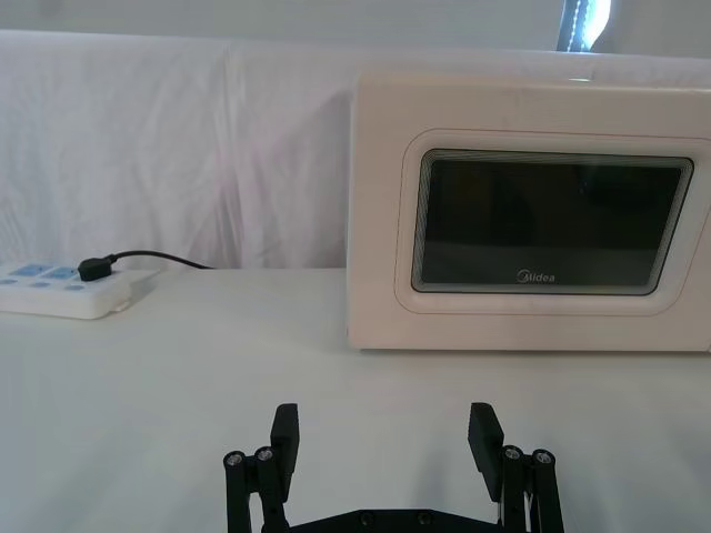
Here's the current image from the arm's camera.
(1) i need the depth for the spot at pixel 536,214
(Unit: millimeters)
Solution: 377
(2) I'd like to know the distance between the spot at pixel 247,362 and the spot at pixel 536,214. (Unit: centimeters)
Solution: 29.0
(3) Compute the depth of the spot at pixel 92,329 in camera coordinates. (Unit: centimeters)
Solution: 45.4
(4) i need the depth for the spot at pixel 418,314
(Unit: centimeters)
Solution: 40.7
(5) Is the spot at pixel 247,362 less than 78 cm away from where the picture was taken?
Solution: yes
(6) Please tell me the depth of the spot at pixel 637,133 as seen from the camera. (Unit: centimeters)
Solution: 34.5
